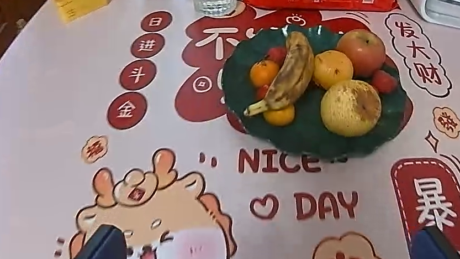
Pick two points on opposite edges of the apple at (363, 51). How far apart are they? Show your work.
Physical span ≈ 6.2 cm
Edges: (350, 31), (376, 70)
Span in the image = √((376 - 350)² + (70 - 31)²) = 47 px
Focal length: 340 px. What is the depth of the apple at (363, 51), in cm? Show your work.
Distance = focal length · physical span / span in the image = 340 · 6.2 / 47 = 44.9 cm
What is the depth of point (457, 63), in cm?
52.3
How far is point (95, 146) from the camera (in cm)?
38.2
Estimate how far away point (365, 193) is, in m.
0.362
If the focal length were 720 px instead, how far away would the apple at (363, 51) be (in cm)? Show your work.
Distance = focal length · physical span / span in the image = 720 · 6.2 / 47 = 95.0 cm
